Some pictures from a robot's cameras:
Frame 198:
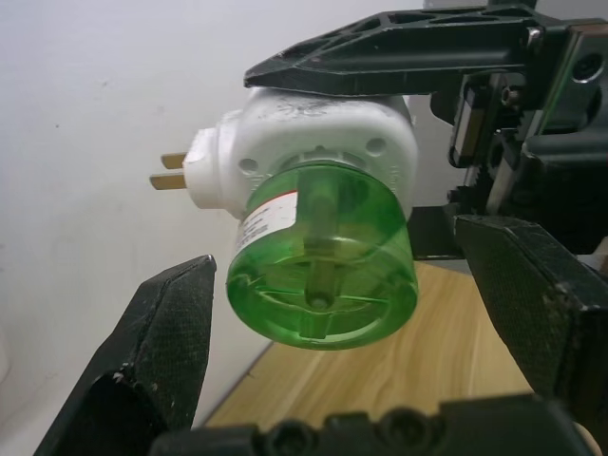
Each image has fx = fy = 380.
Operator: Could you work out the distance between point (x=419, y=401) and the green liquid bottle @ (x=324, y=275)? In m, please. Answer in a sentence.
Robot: Measured point to point, point (x=419, y=401) and the green liquid bottle @ (x=324, y=275) are 0.372 m apart.
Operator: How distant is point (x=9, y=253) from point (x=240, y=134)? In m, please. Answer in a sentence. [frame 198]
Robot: The segment joining point (x=240, y=134) and point (x=9, y=253) has a length of 0.179 m.
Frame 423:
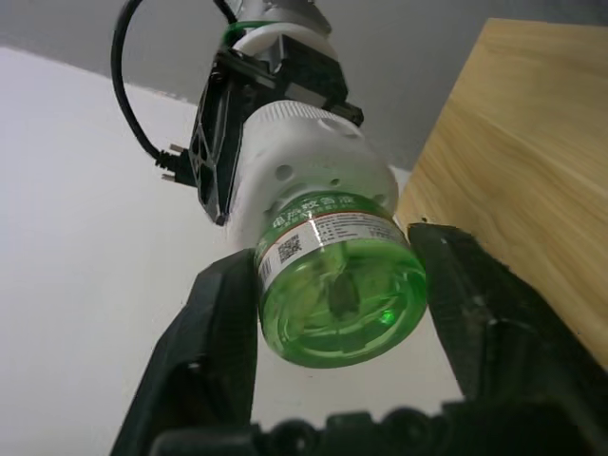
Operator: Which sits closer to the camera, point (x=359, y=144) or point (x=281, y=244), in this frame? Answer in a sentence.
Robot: Of point (x=359, y=144) and point (x=281, y=244), the one in front from the camera's view is point (x=281, y=244).
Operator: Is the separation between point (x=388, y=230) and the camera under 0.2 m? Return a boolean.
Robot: true
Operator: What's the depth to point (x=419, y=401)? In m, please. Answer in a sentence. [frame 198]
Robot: The distance between the lens and point (x=419, y=401) is 0.394 m.
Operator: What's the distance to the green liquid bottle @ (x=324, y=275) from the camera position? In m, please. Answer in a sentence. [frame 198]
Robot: From where the picture was taken, the green liquid bottle @ (x=324, y=275) is about 0.087 m away.
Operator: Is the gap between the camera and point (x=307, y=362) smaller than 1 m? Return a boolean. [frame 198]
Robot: true
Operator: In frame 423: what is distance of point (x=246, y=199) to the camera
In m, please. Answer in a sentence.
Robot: The depth of point (x=246, y=199) is 0.111 m.
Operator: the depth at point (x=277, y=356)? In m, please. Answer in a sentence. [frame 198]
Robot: From the lens, point (x=277, y=356) is about 0.424 m away.
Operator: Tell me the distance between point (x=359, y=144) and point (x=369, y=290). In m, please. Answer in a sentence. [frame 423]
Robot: Going straight from point (x=359, y=144) to point (x=369, y=290) covers 0.047 m.
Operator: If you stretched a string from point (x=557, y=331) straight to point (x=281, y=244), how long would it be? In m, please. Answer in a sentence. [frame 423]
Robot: Point (x=281, y=244) lies at a distance from point (x=557, y=331) of about 0.059 m.
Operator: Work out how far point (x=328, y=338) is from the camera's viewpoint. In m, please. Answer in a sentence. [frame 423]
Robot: Relative to the camera, point (x=328, y=338) sits at a depth of 0.097 m.
